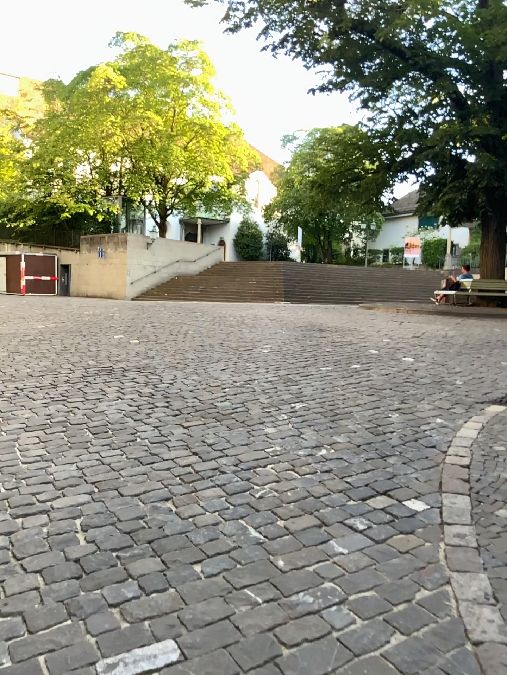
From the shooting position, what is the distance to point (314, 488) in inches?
129

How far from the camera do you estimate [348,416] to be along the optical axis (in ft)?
15.3

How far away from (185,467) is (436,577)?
5.45ft

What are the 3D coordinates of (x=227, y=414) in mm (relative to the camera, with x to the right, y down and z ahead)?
(-210, 696, 4645)

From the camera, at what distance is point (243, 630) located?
2006 millimetres

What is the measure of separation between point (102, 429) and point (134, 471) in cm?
86

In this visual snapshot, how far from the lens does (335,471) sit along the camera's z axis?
3508 millimetres

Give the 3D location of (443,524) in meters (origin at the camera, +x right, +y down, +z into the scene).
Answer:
(0.97, 0.99, 2.85)

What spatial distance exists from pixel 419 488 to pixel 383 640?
140 cm

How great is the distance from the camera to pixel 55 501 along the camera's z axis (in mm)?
2965

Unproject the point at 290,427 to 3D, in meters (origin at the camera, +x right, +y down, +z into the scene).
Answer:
(0.30, 0.76, 4.36)

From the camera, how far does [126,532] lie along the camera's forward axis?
2.67 meters

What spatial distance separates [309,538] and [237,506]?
1.55 feet

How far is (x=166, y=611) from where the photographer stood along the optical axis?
2.10 m

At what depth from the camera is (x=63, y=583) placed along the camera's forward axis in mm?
2260

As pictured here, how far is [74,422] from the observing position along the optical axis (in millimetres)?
4309

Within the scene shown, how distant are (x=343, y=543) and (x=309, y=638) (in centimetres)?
71

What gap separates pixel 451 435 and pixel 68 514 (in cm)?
279
